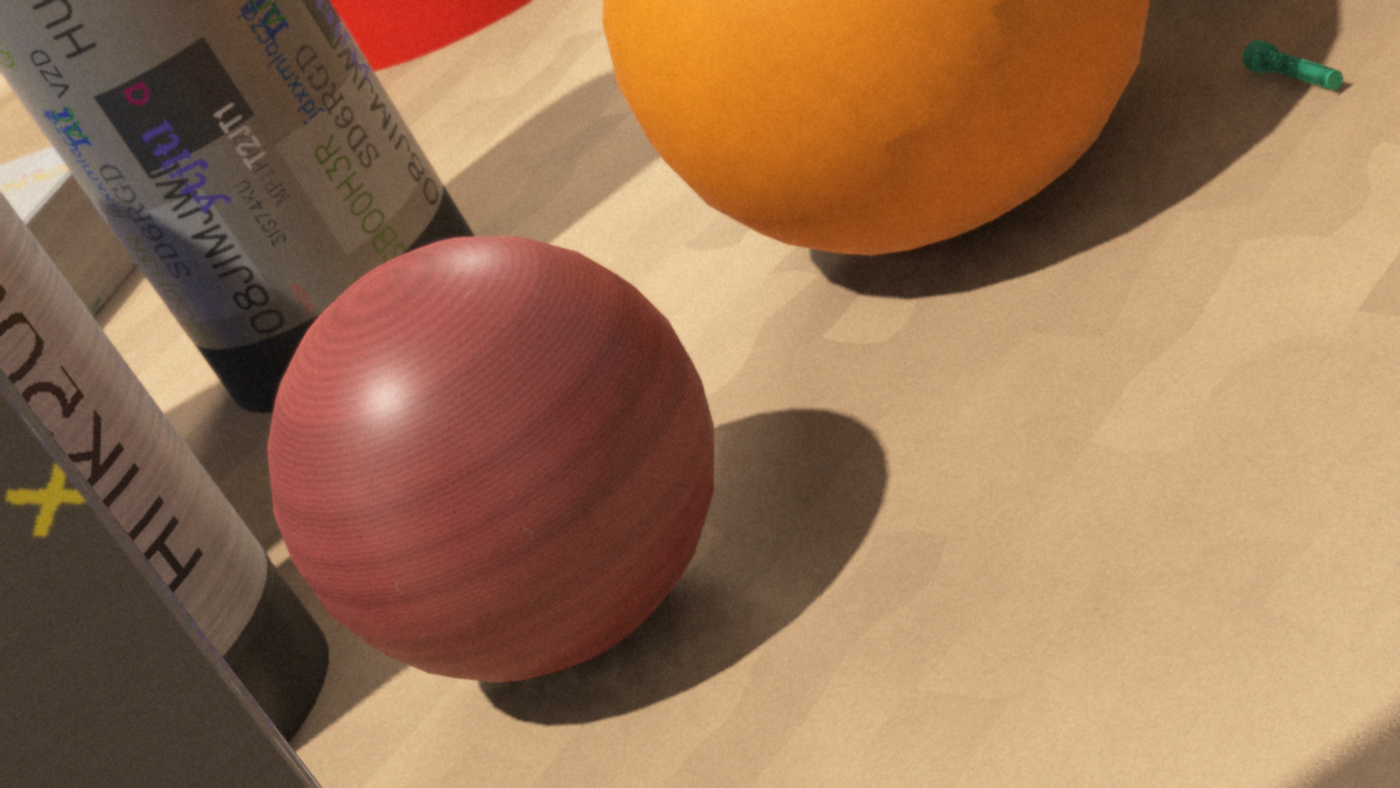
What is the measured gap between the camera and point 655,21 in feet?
1.028

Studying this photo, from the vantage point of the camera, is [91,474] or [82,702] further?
[91,474]

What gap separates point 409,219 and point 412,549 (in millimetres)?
144

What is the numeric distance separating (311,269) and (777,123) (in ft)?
0.379

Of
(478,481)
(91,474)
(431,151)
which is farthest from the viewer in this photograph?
(431,151)

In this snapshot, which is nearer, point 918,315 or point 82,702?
point 82,702

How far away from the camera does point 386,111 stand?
40.3 centimetres

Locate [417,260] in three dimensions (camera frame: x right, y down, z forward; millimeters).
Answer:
(-35, -16, 281)

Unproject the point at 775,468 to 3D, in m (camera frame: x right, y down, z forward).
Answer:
(0.010, 0.010, 0.315)

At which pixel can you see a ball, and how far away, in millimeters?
(491, 458), 264 millimeters

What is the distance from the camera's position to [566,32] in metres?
0.500

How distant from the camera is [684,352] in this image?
287mm

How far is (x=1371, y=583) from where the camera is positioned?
0.241 m

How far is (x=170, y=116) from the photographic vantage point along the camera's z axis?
376 mm

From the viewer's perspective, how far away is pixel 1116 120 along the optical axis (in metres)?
0.349

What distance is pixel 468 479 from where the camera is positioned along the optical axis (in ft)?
0.866

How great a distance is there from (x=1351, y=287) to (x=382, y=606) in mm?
126

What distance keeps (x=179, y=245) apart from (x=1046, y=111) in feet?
0.518
